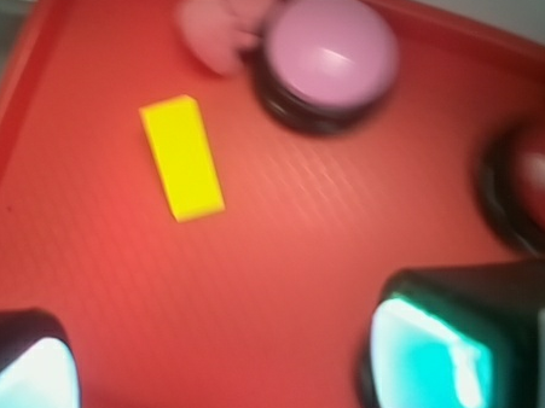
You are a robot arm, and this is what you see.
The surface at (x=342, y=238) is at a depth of 24.3 cm.
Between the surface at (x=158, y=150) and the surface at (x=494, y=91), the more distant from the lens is the surface at (x=494, y=91).
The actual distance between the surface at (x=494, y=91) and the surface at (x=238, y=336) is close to 22.8 cm.
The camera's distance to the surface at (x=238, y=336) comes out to 22.8 cm.
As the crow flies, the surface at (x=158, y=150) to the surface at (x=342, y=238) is 12.0 cm.
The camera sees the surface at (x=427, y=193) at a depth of 25.4 cm.
